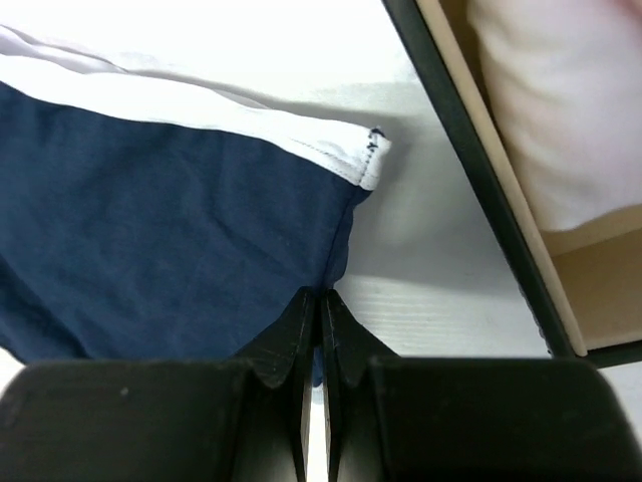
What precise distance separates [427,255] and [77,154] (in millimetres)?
151

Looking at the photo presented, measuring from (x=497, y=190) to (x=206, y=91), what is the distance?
0.105 m

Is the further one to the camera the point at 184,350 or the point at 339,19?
the point at 184,350

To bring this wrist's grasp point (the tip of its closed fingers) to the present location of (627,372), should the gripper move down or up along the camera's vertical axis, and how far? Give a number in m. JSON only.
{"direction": "down", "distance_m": 0.031}

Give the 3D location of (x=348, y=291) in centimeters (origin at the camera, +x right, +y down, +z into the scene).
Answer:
(1.3, 2.2, 16.8)

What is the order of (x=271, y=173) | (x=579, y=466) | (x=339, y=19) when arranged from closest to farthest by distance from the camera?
(x=579, y=466) → (x=339, y=19) → (x=271, y=173)

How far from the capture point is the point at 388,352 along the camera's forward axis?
8.3cm

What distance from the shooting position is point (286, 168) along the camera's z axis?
0.140 m

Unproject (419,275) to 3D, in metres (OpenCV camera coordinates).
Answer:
(0.039, 0.014, 0.154)

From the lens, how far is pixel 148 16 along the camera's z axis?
0.138 meters

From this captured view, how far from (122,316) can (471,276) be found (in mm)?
167

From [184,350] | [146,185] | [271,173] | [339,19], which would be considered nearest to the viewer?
[339,19]

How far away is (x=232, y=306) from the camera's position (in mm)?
176

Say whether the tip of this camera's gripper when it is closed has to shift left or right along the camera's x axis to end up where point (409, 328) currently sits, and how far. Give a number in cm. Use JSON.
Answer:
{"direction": "right", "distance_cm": 4.1}

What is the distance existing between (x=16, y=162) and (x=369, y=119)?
163 mm

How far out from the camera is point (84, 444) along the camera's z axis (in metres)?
0.029

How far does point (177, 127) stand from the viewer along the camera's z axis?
0.488 feet

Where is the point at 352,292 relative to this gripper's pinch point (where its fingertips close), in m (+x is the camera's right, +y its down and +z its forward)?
(0.017, 0.004, 0.018)

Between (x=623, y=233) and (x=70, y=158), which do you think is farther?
(x=70, y=158)

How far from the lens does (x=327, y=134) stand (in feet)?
0.424

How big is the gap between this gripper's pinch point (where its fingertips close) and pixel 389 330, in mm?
45

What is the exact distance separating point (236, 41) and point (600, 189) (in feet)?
0.381

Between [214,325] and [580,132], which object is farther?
[214,325]

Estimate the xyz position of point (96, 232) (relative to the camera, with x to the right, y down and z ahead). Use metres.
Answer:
(-0.104, -0.003, 0.184)

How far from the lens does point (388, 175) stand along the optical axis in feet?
0.458

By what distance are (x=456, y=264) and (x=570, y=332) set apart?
2.19 inches

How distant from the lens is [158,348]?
20.0 centimetres
